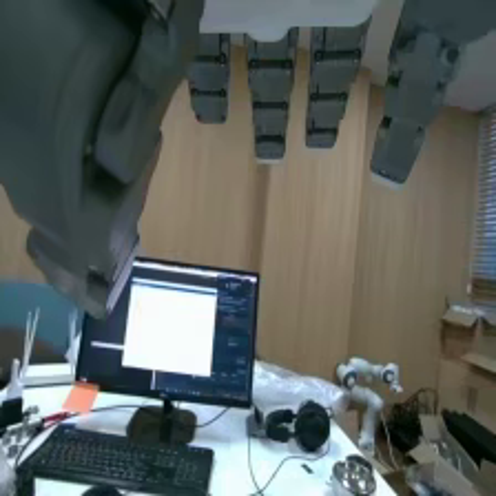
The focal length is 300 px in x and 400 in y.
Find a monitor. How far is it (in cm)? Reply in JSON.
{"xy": [176, 331], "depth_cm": 97.6}
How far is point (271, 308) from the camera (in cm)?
267.5
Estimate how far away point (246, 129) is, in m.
2.789
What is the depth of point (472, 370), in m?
2.885
